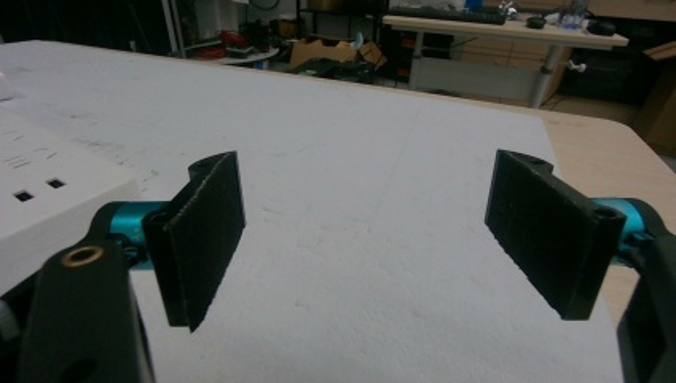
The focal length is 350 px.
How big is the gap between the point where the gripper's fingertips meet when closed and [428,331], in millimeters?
70

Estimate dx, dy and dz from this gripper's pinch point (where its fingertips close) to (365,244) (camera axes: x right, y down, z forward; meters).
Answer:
(0.007, 0.023, 0.079)

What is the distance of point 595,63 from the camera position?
6.568 ft

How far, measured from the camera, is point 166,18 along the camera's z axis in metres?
2.281

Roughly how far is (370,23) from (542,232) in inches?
123.75

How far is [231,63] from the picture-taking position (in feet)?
8.951

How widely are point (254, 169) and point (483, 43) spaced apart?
2.216m

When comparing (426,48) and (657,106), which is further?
(426,48)

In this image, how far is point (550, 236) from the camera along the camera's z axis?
0.084m

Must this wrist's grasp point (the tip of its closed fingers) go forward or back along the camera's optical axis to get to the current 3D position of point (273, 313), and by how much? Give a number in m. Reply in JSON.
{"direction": "forward", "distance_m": 0.040}

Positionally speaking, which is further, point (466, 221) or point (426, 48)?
point (426, 48)

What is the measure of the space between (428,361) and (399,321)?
20 millimetres

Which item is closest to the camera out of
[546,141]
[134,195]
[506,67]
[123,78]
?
[134,195]

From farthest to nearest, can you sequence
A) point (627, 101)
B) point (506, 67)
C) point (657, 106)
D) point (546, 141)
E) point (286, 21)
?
point (286, 21) → point (627, 101) → point (657, 106) → point (506, 67) → point (546, 141)

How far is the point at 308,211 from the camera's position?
215 mm

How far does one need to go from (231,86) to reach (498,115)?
0.303 m

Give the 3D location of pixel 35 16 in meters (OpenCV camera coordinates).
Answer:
(-1.266, -0.731, 1.449)

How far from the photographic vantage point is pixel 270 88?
0.413 m

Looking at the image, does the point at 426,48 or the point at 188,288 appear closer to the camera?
the point at 188,288

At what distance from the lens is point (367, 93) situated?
1.348 feet

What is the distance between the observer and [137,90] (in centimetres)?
39.2

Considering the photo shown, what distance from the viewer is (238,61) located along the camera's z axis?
2734 millimetres

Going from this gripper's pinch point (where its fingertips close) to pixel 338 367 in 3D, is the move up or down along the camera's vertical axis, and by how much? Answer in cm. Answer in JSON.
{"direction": "down", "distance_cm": 6.1}

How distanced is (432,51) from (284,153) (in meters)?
2.497

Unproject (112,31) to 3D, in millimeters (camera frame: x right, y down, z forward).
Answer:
(-1108, -786, 1691)

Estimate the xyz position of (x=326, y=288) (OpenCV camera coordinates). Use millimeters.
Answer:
(-5, 46, 165)

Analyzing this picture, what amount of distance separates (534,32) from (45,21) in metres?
1.939
